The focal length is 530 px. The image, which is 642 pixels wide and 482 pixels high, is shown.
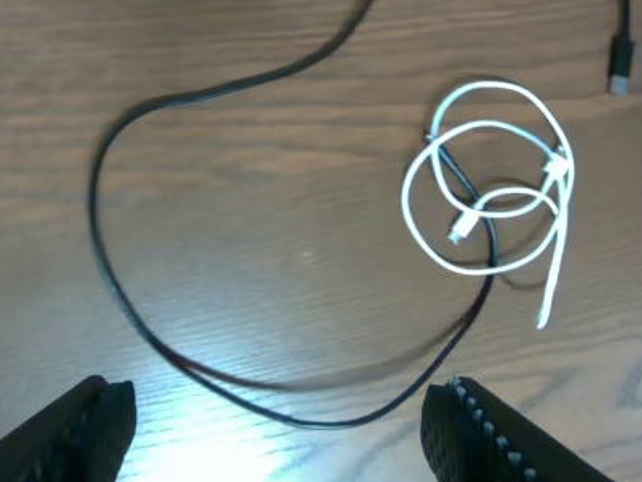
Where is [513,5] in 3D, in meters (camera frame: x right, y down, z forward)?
(0.136, -0.167, 0.377)

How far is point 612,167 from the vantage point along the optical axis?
409 mm

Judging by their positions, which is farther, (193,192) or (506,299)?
(506,299)

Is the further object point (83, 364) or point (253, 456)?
point (253, 456)

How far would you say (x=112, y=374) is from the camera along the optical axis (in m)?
0.32

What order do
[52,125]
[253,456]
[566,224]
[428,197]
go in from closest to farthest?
[52,125]
[253,456]
[428,197]
[566,224]

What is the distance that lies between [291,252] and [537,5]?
0.25 m

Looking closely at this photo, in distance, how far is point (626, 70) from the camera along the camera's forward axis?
40.0 cm

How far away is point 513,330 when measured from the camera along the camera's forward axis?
1.288 feet

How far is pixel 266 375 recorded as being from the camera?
34.3 cm

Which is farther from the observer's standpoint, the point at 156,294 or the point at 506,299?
the point at 506,299

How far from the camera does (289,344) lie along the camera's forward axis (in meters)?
0.35

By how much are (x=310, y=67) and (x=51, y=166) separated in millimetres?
172

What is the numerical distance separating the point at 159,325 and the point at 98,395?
0.795ft

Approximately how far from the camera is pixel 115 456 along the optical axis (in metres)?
0.10

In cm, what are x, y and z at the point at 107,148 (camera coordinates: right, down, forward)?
(-12.8, -5.5, 30.4)

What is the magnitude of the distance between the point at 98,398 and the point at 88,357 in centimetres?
24.6

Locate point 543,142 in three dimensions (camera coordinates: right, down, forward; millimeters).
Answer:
(160, -72, 390)

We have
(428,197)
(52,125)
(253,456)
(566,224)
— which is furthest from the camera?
(566,224)

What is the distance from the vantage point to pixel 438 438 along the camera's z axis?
0.334 ft

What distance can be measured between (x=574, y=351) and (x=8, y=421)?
0.39 metres

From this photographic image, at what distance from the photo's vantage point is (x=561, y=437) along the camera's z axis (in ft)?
1.35

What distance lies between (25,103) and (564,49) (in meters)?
0.37
